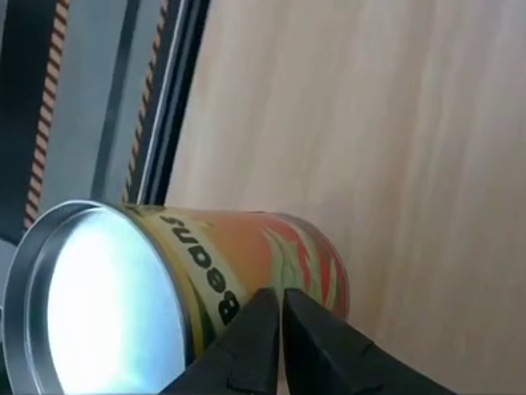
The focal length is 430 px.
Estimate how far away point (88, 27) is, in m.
1.735
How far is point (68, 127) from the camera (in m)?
1.797
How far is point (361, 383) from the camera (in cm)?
6.1
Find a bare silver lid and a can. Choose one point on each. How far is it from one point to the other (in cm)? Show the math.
Bare silver lid: pixel (93, 318), depth: about 11.8 cm
Can: pixel (134, 278), depth: about 10.8 cm
Difference across the image: about 1.8 cm
Depth difference = 11.8 - 10.8 = 1.0 cm
Straight-line distance = sqrt(difference across the image^2 + depth difference^2) = sqrt(1.8^2 + 1.0^2) = 2.1 cm
